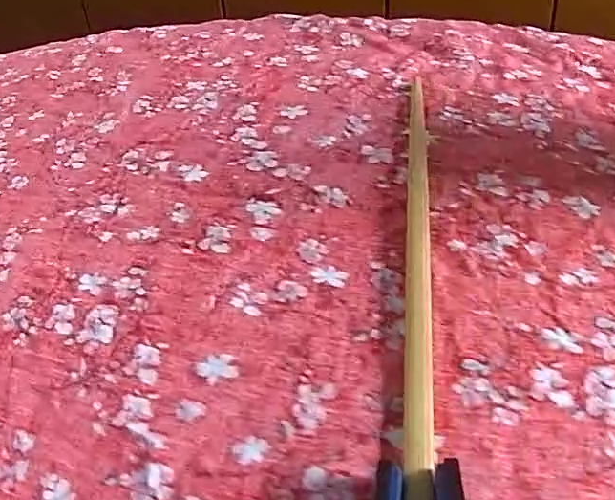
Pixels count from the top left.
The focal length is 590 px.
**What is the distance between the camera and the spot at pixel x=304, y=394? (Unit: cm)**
14.6 cm

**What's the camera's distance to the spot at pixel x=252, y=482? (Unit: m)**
0.130 m

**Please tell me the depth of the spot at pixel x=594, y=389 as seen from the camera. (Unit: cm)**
13.5 cm

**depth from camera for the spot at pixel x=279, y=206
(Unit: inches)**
8.1 in

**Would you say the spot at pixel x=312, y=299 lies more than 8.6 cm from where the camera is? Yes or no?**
yes

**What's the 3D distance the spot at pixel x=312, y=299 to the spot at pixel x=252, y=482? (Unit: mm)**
58 mm

